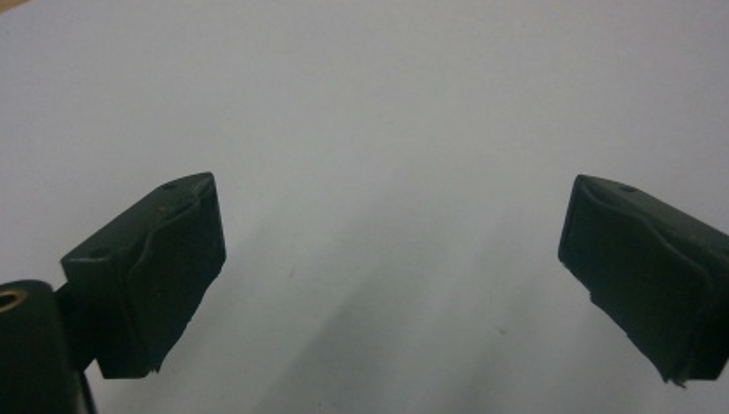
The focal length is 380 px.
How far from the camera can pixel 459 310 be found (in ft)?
0.42

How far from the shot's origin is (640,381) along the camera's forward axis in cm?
11.4

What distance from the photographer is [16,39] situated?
263 mm

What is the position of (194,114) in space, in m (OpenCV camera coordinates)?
(-0.089, -0.048, 0.196)

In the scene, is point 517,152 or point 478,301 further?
point 517,152

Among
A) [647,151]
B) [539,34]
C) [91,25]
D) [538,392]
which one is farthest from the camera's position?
[91,25]

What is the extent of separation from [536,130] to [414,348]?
112 millimetres

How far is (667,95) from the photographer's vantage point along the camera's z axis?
0.18 metres

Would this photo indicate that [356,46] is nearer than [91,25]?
Yes

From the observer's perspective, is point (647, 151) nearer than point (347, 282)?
No

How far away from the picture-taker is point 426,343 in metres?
0.12

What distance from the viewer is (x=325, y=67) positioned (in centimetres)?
21.1

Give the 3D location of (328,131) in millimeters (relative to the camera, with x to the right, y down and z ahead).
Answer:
(-17, -36, 180)

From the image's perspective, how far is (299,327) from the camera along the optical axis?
132mm

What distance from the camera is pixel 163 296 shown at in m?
0.07

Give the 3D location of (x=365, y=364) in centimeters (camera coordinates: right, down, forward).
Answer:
(0.0, 5.1, 12.3)

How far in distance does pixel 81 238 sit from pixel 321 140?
11.1cm

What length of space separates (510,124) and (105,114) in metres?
0.21

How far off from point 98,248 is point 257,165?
112mm

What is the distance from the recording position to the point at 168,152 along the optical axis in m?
0.18

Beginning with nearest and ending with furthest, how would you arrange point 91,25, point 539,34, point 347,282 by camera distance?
point 347,282 → point 539,34 → point 91,25

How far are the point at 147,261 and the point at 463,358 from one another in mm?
97
